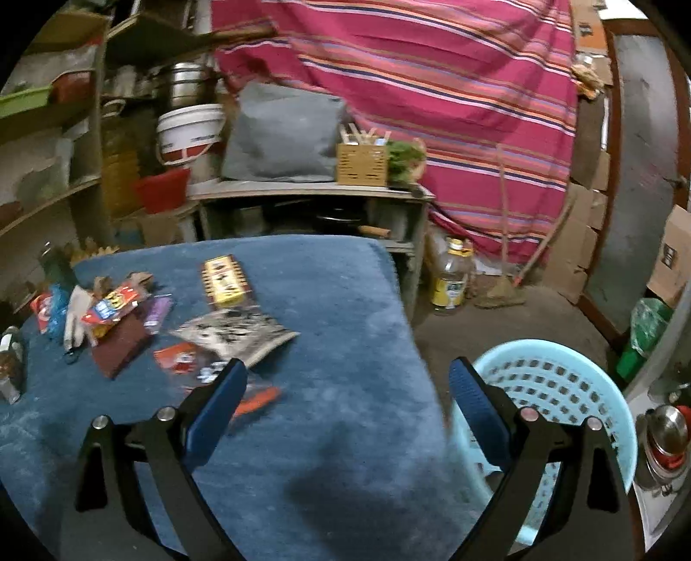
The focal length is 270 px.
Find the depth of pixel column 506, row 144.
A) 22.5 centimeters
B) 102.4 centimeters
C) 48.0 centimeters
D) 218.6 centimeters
B
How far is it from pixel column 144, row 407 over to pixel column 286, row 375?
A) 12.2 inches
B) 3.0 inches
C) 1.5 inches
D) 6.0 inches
D
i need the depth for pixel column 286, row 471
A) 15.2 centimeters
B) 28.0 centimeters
A
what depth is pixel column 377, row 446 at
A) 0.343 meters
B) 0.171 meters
B
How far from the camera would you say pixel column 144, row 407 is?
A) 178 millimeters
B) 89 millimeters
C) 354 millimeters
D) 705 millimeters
A
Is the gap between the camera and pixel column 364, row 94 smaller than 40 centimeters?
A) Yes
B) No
B
